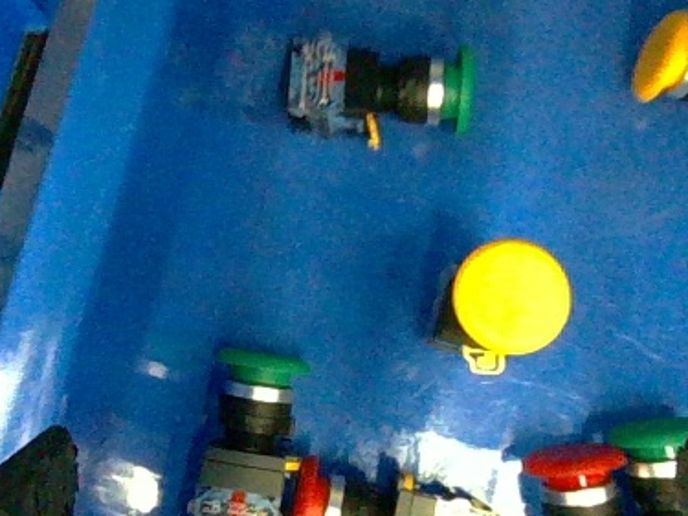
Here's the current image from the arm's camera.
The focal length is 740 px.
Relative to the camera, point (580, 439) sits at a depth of 29.1 cm.
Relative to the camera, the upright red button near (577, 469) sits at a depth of 25.8 cm.
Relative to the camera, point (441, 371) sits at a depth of 29.9 cm.
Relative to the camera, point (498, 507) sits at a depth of 28.5 cm.
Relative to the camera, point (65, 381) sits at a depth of 14.7 cm.
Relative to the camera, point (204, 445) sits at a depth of 28.1 cm.
